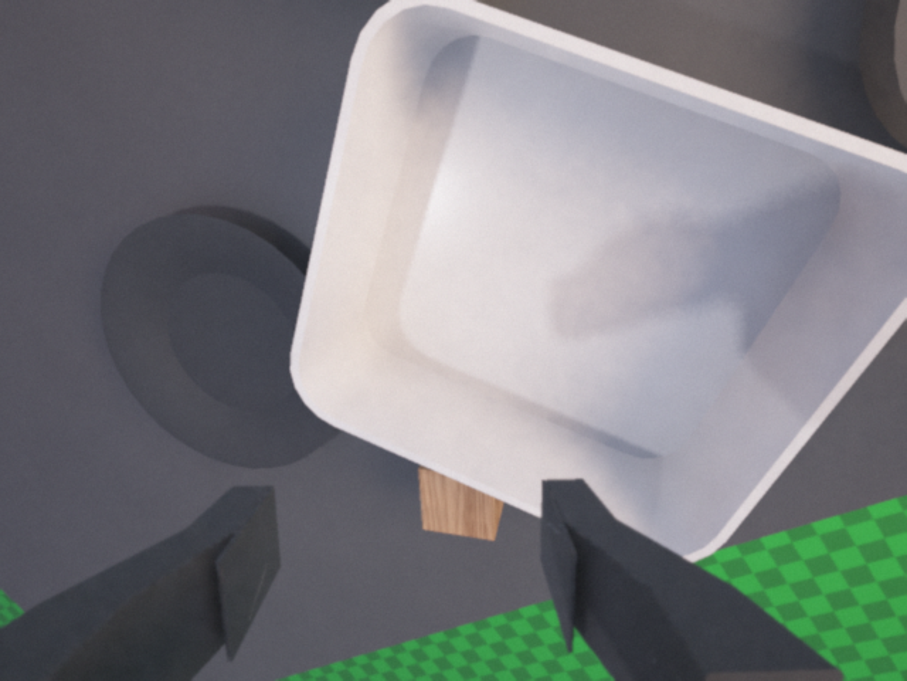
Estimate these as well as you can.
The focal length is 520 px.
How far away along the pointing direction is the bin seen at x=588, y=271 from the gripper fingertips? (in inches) About 4.5 in.
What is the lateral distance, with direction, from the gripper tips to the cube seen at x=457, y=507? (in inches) 0.6 in right, more or less.
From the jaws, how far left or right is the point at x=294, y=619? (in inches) It's 4.0 in left.
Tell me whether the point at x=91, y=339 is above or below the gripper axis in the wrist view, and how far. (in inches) Moving 0.3 in up aligns it.
